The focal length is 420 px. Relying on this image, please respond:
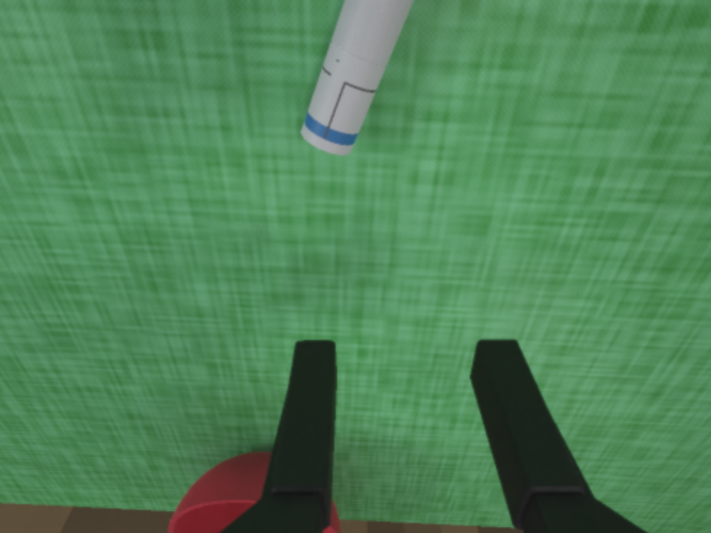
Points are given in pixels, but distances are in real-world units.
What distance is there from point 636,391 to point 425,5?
257 millimetres

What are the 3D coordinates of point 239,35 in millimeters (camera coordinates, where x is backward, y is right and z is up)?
(-154, -43, 85)

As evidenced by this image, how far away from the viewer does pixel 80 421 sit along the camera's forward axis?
0.987ft

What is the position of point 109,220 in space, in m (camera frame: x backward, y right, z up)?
(-0.201, -0.119, 0.023)

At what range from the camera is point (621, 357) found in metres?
0.25

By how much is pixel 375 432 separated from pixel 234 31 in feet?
0.85

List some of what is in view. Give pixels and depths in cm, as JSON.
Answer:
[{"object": "bowl", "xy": [229, 487], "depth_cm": 26.4}, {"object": "battery", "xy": [355, 64], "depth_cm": 13.9}]

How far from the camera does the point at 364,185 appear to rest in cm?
18.8

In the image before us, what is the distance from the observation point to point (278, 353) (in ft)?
0.83

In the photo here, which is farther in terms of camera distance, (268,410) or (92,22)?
(268,410)

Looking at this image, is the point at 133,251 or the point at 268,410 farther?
the point at 268,410

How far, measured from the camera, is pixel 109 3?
149 mm

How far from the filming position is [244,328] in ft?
0.79

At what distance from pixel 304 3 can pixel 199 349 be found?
0.19 meters

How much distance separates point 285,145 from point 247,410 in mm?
191

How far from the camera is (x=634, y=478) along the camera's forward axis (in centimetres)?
32.5

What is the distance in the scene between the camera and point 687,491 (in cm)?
33.4

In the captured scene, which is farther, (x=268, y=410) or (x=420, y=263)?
(x=268, y=410)
